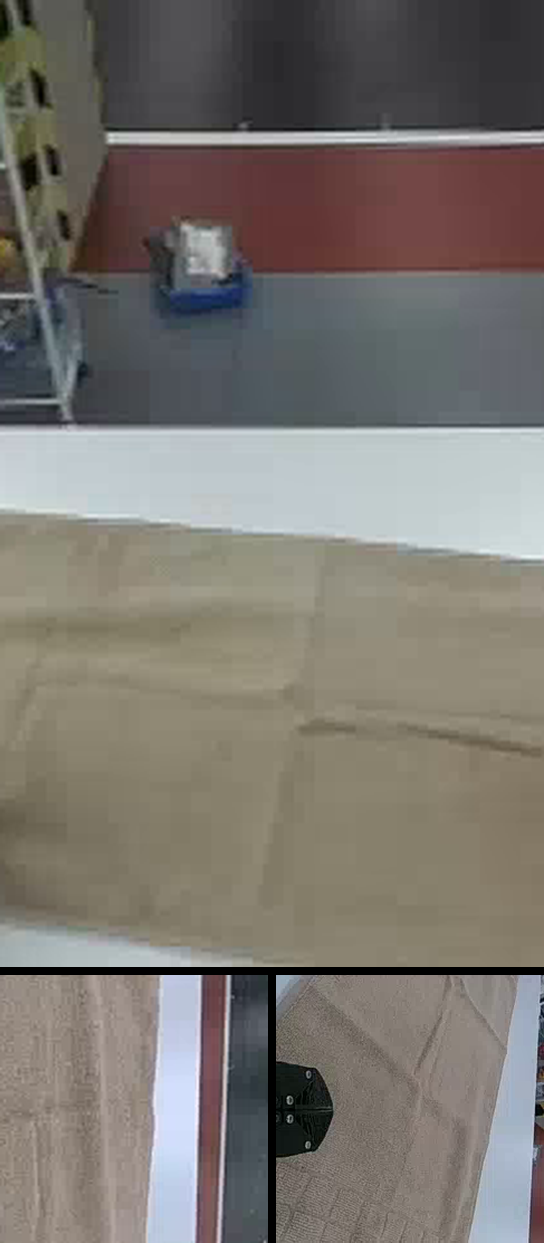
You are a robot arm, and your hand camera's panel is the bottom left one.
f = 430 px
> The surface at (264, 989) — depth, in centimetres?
roughly 379.8 cm
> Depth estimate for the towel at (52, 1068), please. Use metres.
roughly 0.284 m
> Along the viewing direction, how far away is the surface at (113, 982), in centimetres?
roughly 33.2 cm
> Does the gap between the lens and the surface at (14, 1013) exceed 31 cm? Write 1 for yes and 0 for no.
0
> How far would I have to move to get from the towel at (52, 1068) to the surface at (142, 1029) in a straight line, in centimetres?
roughly 12.2 cm
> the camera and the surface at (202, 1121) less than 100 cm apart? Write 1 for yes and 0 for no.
0
